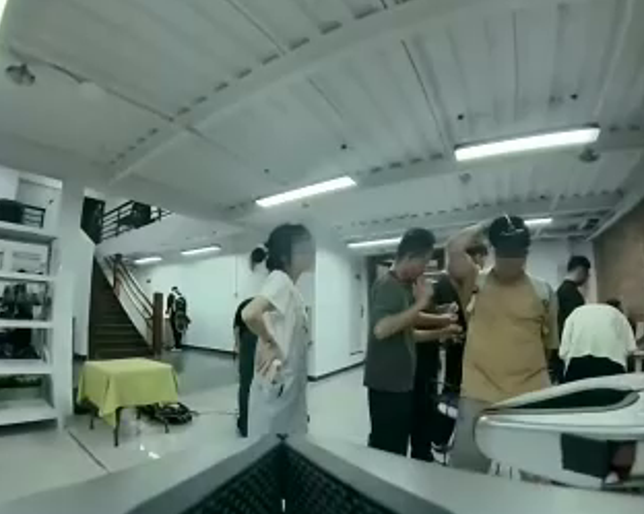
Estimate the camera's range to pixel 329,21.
1.80 m.
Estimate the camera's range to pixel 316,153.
3.53 m.
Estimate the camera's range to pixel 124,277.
5.62 m.
